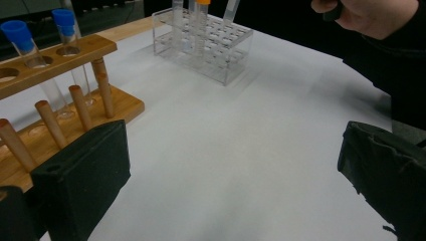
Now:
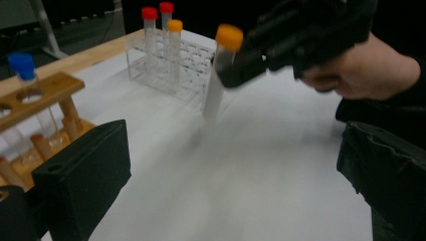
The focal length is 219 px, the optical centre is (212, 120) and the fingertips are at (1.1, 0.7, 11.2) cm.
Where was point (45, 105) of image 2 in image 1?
[81, 63]
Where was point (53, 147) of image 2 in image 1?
[87, 106]
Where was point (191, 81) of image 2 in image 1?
[215, 57]
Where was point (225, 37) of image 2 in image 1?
out of view
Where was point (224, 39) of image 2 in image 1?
out of view
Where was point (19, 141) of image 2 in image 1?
[56, 95]
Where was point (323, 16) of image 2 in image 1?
out of view
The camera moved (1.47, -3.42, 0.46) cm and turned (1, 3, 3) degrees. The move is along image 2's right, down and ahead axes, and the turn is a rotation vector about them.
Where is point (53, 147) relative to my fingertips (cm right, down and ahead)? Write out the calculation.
In image 1: (87, 106)
Lens distortion: small
Corrected for the turn = (87, 106) rotated by (-1, -3, -3) degrees = (71, 117)
Shift in y = 117 - 147 = -30 px
Pixels from centre = 117 - 120 = -3 px
Depth = (focal length * move down - pixels from centre * move ahead) / shift = (219 * (-3.42) - (-3) * 0.46) / (-30) = (-748.98 - (-1.38)) / (-30) = -747.6 / (-30) = 24.9 cm
Right of the camera ≈ -18.3 cm
Down from the camera ≈ 3.1 cm
Offset = (right, down, depth) - fingertips = (-18.3, 3.1, 24.9) - (1.1, 0.7, 11.2) = (-19.4, 2.4, 13.7) cm
Would the fingertips close on that exact spot? no
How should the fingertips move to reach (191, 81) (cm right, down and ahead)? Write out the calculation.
In image 1: (215, 57)
Lens distortion: small
Corrected for the turn = (215, 57) rotated by (-1, -3, -3) degrees = (200, 61)
Shift in y = 61 - 81 = -20 px
Pixels from centre = 61 - 120 = -59 px
Depth = (focal length * move down - pixels from centre * move ahead) / shift = (219 * (-3.42) - (-59) * 0.46) / (-20) = (-748.98 - (-27.14)) / (-20) = -721.84 / (-20) = 36.1 cm
Right of the camera = (x - centre x) * depth / focal length = (191 - 212) * 36.1 / 219 = -3.5 cm
Down from the camera = (y - centre y) * depth / focal length = (81 - 120) * 36.1 / 219 = -6.4 cm
Offset = (right, down, depth) - fingertips = (-3.5, -6.4, 36.1) - (1.1, 0.7, 11.2) = (-4.6, -7.1, 24.9) cm
Would the fingertips close on that exact spot? no
